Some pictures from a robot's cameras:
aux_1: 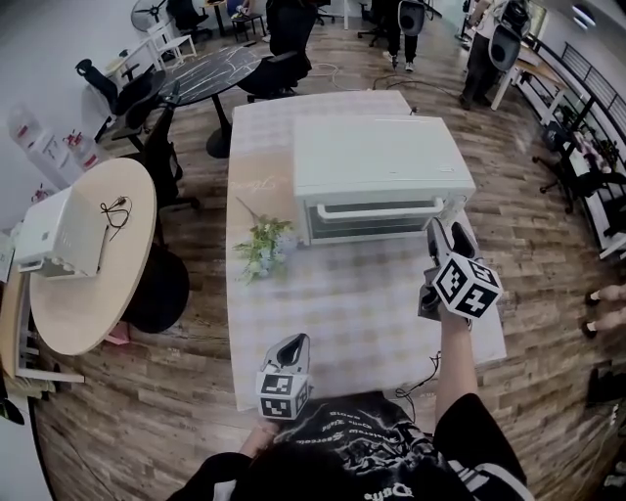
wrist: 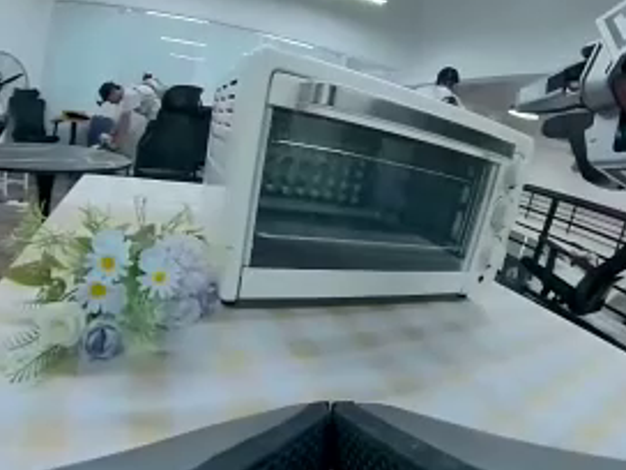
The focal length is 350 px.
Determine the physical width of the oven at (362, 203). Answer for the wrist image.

263 mm

